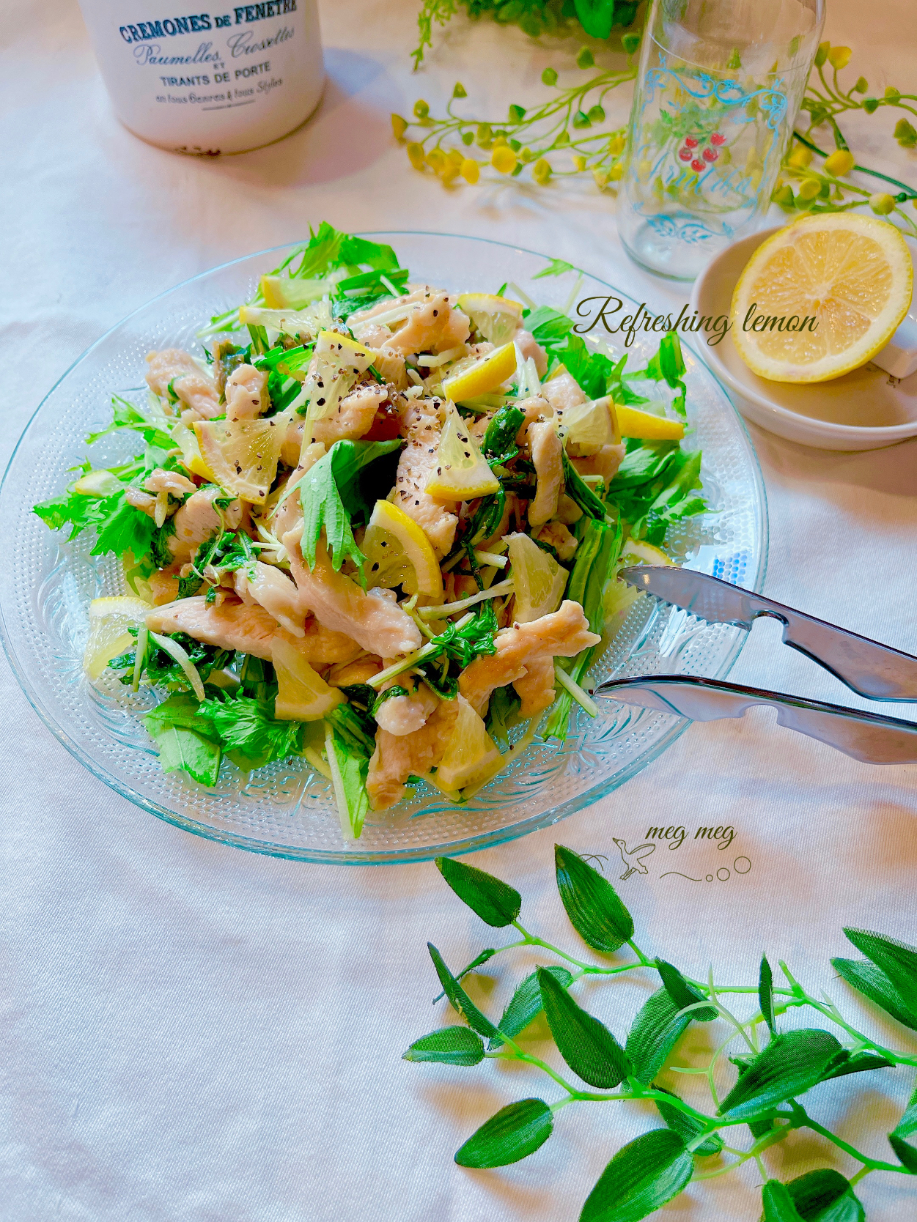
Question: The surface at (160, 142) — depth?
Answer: I'd say 56.0 cm.

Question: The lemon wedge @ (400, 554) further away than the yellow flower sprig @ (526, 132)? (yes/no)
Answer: no

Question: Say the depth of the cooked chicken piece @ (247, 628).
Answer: Maybe 38.3 cm.

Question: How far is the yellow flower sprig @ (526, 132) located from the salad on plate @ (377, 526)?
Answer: Straight line: 28.9 cm.

